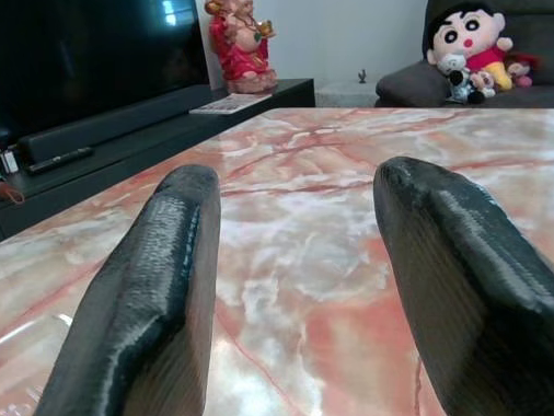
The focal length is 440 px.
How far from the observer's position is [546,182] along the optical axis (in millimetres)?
372

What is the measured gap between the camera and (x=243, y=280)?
0.947 feet

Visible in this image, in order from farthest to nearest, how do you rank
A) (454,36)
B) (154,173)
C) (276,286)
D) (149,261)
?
(454,36) → (154,173) → (276,286) → (149,261)

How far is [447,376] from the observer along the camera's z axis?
72 millimetres

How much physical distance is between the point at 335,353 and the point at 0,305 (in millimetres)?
238

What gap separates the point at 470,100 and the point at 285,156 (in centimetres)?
127.3

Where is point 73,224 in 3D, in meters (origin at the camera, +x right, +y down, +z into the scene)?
(-0.200, 0.016, 0.410)

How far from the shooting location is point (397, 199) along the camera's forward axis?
8.3cm

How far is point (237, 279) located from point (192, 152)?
0.33m

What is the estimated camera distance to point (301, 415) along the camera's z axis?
18.9cm

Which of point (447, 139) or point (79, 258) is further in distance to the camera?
point (447, 139)

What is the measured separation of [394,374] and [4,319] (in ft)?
0.82

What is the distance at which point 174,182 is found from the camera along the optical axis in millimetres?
77

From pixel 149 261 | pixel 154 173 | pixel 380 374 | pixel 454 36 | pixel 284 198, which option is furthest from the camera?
pixel 454 36

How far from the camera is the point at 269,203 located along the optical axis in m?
0.40

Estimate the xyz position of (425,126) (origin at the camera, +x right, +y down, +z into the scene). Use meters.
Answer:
(0.182, -0.102, 0.553)

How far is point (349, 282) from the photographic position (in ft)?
0.90

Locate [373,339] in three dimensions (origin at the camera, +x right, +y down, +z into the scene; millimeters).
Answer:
(49, 68, 228)

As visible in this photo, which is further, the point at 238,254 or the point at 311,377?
the point at 238,254

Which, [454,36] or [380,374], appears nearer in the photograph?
[380,374]

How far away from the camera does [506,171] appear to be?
15.80 inches

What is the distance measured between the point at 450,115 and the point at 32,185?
84.4 cm

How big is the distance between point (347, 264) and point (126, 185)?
30.8 centimetres
